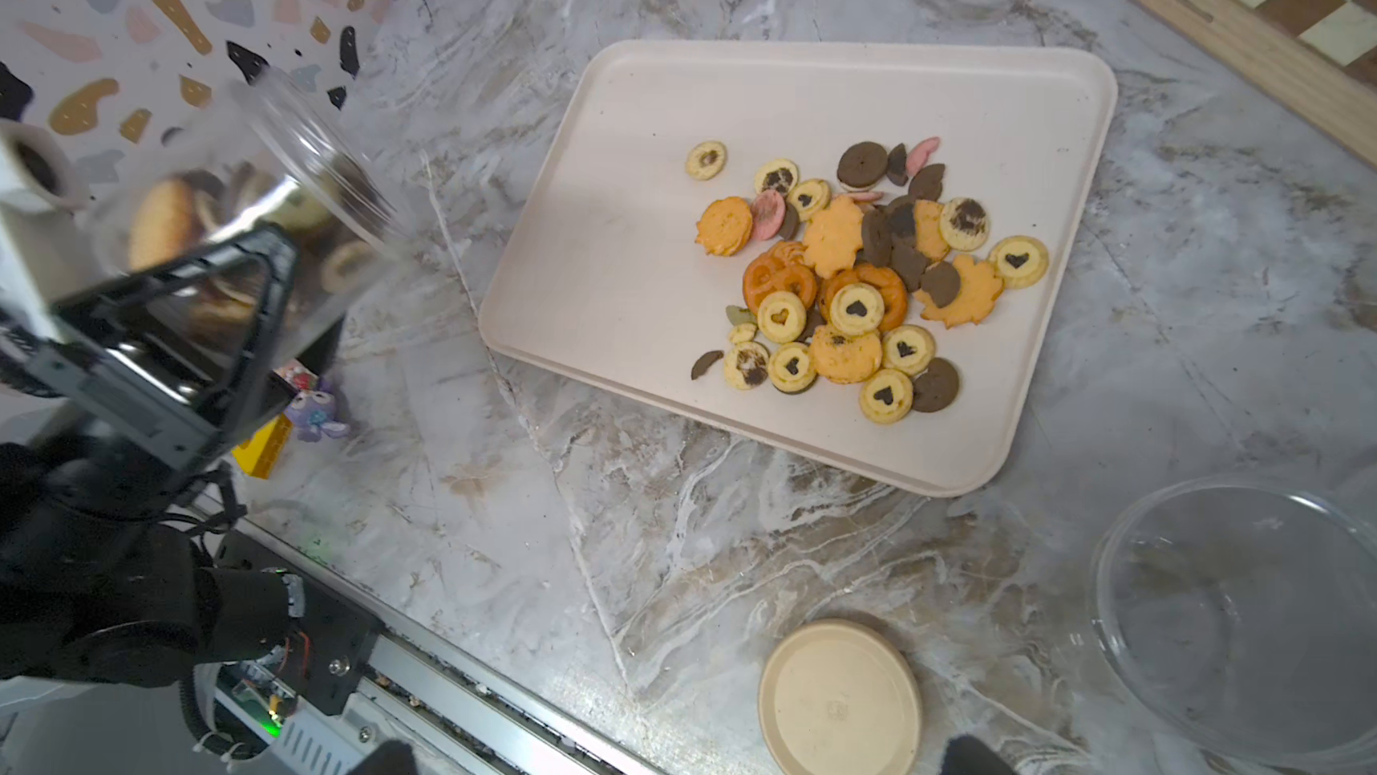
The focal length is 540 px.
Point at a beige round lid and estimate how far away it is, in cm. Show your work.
Location: (839, 702)
Opposite edges: (759, 712), (921, 712)
Size in the image = 921 - 759 = 162 px
Actual size ≈ 8.0 cm
Distance from the camera = focal length * actual size / size in the image = 540 * 8.0 / 162 = 26.7 cm
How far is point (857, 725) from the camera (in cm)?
27.1
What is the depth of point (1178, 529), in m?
0.259
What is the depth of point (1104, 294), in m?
0.293
